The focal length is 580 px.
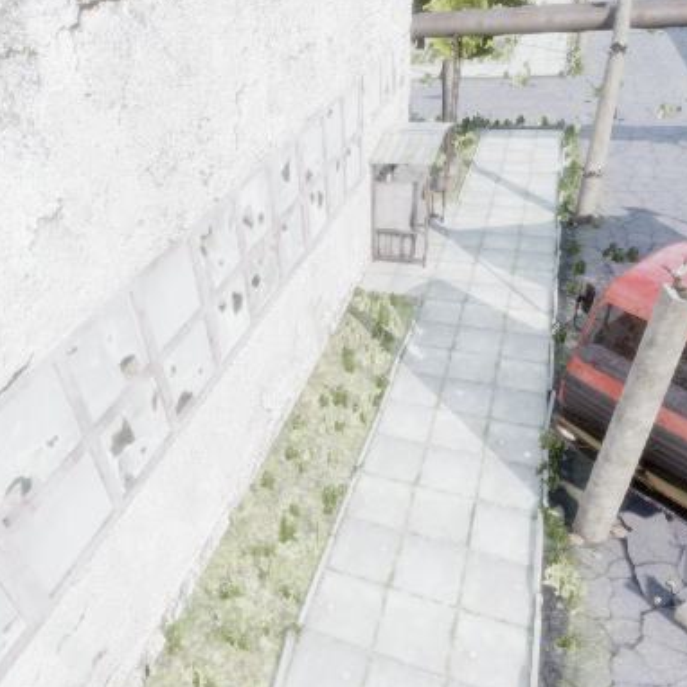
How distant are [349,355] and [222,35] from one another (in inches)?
289

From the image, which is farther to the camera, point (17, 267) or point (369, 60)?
point (369, 60)

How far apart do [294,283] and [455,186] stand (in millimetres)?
11628

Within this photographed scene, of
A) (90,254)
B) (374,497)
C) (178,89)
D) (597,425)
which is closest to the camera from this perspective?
(90,254)

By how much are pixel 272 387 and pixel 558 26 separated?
1354 cm

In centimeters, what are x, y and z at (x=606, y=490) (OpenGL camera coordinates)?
(359, -202, -851)

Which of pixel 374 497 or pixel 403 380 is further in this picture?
pixel 403 380

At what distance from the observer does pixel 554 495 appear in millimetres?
10118

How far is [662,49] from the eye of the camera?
34.8 metres

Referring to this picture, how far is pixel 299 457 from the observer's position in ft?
35.7

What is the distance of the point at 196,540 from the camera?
861cm

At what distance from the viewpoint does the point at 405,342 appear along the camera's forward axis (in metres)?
13.4

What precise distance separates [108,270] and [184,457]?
3.18 metres

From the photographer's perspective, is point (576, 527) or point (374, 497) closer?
point (576, 527)

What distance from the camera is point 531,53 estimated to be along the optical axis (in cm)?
3669

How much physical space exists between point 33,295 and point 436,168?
1958cm

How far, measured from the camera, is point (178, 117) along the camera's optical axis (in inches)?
257

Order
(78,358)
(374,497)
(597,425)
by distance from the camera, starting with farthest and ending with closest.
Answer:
1. (78,358)
2. (374,497)
3. (597,425)

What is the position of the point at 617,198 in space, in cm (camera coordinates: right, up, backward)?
(851, 460, -1924)

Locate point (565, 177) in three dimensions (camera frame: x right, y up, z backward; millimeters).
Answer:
(7097, 5451, -19644)

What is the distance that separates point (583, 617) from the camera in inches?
333

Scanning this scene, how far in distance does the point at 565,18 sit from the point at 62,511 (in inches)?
697

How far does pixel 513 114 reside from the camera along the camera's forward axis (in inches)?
1065
